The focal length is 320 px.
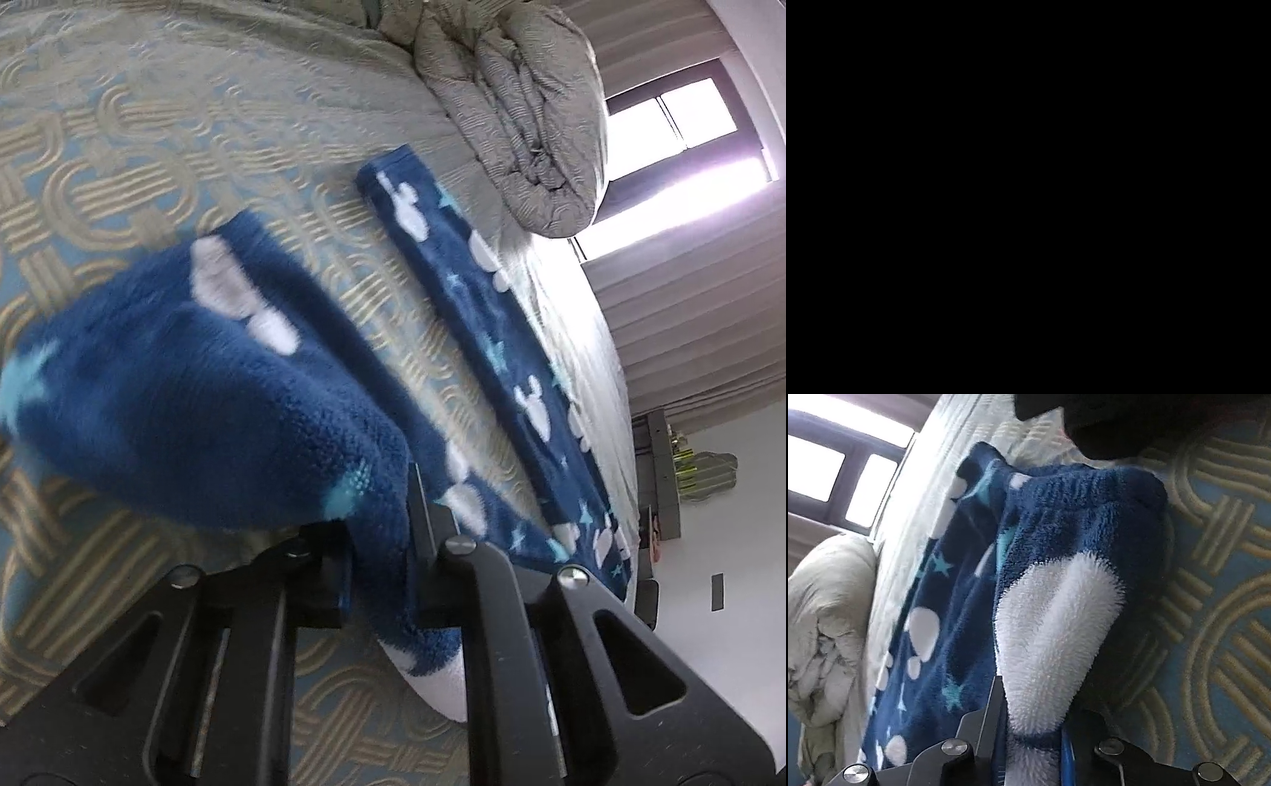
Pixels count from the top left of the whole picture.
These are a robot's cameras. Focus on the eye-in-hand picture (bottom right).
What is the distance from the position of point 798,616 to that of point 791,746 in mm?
885

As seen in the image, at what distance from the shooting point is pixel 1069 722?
92mm

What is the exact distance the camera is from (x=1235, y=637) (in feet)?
0.314

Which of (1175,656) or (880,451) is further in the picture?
(880,451)

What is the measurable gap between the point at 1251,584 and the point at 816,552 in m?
1.298

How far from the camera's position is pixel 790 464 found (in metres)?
1.799

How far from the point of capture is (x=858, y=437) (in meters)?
1.957

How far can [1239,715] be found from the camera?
8.5 cm

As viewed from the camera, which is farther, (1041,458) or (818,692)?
(818,692)

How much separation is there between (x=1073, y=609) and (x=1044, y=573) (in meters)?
0.024

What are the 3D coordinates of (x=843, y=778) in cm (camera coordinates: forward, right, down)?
(6.0, -4.6, 4.6)

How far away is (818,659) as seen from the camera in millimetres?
883

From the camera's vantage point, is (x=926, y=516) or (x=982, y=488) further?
(x=926, y=516)

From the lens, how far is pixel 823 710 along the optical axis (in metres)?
0.982

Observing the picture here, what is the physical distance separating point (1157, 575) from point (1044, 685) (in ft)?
0.227

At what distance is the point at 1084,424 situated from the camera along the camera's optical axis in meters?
0.152

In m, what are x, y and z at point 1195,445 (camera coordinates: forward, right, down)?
(0.131, 0.081, -0.071)
